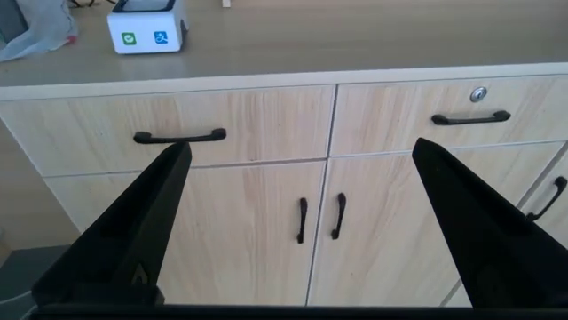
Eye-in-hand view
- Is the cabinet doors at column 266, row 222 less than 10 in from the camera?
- no
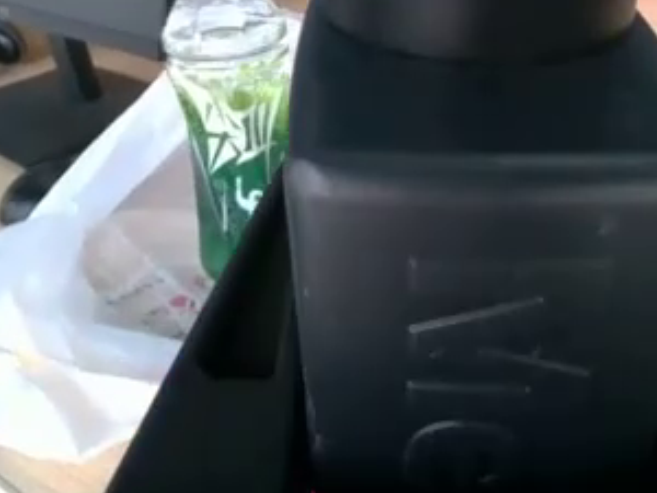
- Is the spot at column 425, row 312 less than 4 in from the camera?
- yes
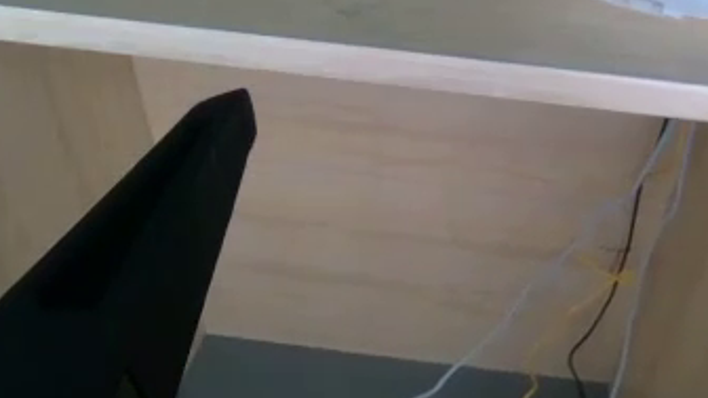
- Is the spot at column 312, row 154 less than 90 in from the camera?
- yes
